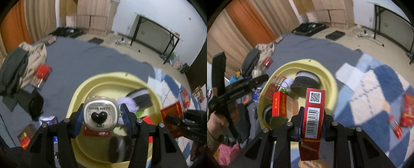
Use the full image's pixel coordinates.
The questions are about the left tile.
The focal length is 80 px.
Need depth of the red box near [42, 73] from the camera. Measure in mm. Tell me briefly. The depth of the red box near [42, 73] is 219mm.
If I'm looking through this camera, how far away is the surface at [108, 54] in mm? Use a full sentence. The surface at [108, 54] has a depth from the camera of 327mm.
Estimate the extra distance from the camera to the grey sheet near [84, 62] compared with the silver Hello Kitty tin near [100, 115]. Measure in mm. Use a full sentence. From the camera, the grey sheet near [84, 62] is more distant than the silver Hello Kitty tin near [100, 115] by 201mm.
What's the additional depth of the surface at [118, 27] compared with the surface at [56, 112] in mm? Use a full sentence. With the surface at [56, 112] set to zero depth, the surface at [118, 27] sits at 1352mm.
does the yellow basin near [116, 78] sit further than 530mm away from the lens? no
